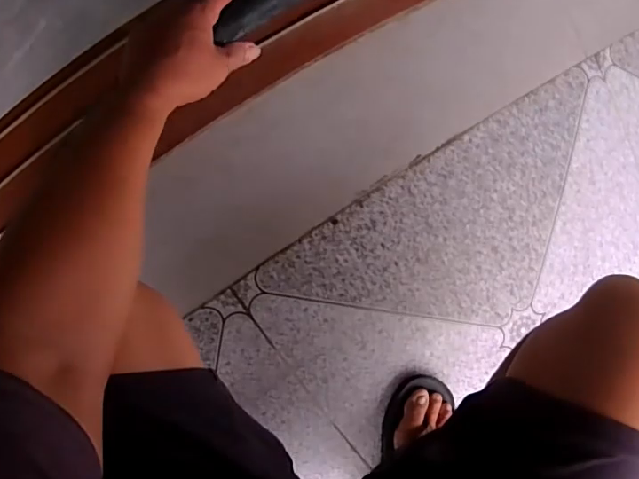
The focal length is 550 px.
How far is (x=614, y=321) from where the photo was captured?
400 mm

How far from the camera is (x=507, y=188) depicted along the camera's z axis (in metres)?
0.71

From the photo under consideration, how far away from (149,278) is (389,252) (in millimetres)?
298

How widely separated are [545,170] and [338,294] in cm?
33.6

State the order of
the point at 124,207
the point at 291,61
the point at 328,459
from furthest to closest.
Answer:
the point at 328,459 → the point at 291,61 → the point at 124,207

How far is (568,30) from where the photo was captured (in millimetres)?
679

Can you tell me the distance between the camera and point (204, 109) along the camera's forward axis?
0.61 m

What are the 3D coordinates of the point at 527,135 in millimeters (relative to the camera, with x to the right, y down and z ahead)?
(280, -145, 698)

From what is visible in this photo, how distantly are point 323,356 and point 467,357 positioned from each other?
0.694 ft

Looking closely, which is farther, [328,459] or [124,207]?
[328,459]

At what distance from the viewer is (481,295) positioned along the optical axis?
0.73 metres

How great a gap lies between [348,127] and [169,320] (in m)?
0.34

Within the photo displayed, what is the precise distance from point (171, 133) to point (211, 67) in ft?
0.58

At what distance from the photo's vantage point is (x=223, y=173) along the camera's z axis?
2.046ft

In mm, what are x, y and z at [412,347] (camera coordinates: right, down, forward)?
(124, 146, 721)

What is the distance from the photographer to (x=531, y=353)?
454 mm

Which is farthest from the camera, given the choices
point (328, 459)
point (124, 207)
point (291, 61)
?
point (328, 459)

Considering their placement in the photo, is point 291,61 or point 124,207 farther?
point 291,61

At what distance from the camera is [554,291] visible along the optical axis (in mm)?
755

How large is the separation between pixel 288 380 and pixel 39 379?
0.47 m

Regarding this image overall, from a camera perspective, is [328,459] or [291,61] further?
[328,459]

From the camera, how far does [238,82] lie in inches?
23.86

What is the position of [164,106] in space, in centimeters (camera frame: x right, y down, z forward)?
(-12.4, -10.5, 41.1)
